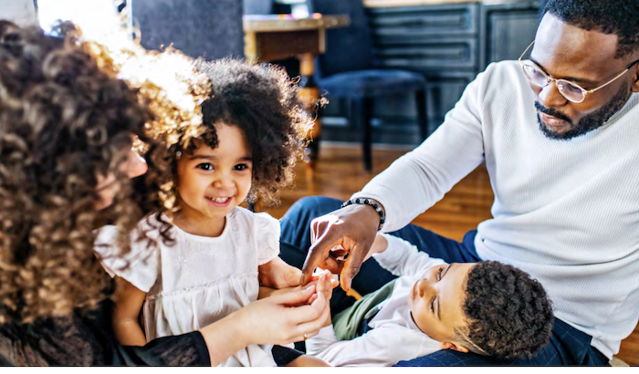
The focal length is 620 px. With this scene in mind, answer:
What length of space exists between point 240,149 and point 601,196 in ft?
2.79

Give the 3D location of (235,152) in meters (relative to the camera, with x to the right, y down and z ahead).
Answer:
(-0.15, -0.06, 1.07)

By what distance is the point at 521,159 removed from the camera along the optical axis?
1.53m

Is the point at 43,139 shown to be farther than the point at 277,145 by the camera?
No

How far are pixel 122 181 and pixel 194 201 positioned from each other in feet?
0.90

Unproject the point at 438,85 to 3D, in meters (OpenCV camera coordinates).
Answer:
(0.82, -0.70, 4.29)

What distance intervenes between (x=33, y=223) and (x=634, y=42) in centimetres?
122

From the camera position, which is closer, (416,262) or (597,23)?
(597,23)

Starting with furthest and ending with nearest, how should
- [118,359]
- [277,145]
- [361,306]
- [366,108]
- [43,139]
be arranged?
[366,108] > [361,306] > [277,145] > [118,359] > [43,139]

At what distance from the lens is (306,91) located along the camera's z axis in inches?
134

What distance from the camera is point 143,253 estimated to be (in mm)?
1053

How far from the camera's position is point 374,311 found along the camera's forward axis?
1555 millimetres

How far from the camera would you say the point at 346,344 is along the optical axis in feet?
4.68

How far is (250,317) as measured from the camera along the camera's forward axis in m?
1.01

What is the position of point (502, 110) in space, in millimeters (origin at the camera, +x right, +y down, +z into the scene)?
(465, -194, 1576)

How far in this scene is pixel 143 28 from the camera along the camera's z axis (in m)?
1.87

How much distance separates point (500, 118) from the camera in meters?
1.57

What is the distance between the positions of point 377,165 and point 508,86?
2470 millimetres

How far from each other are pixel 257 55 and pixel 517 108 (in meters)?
1.46

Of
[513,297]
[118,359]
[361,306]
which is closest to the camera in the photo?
[118,359]

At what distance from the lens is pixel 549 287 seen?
1.47 meters

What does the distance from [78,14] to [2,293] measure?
26.4 inches

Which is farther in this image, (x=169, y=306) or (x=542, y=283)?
(x=542, y=283)
